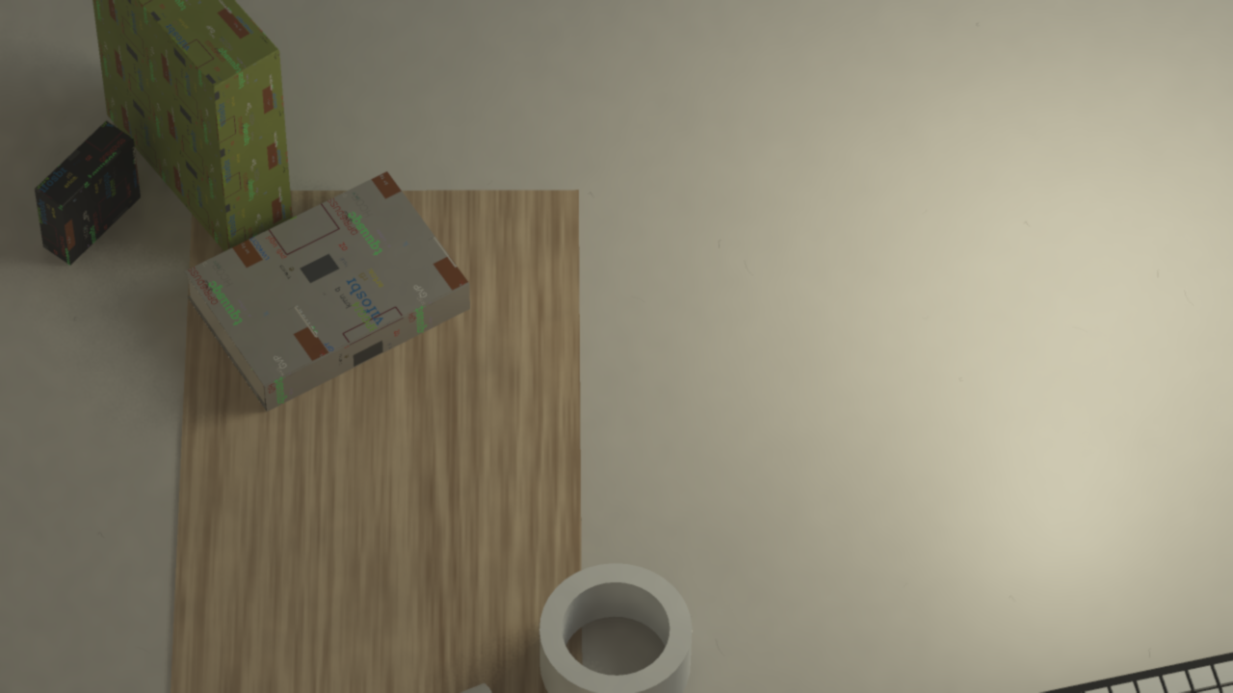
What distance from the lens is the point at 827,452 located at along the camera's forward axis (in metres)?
3.733

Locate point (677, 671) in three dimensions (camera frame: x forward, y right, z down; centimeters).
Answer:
(358.0, 4.3, 22.7)

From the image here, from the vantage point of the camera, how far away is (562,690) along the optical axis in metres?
3.589

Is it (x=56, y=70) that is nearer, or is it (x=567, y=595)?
(x=567, y=595)

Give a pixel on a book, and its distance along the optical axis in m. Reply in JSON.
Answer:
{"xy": [327, 291], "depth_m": 3.765}

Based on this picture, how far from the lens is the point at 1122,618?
144.02 inches

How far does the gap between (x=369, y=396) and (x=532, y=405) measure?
0.120 meters

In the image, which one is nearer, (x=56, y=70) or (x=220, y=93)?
(x=220, y=93)

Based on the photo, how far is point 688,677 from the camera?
11.884 ft

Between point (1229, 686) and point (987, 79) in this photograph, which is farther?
point (987, 79)

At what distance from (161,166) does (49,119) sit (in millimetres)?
108

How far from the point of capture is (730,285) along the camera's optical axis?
150.18 inches

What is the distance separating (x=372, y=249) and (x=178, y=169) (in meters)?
0.160

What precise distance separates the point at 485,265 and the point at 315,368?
16.6cm

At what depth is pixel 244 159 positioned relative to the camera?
147.04 inches

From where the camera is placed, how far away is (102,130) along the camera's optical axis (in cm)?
379.3

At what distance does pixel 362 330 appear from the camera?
3.746 meters

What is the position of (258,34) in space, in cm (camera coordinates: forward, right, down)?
(366.8, -25.7, -22.4)
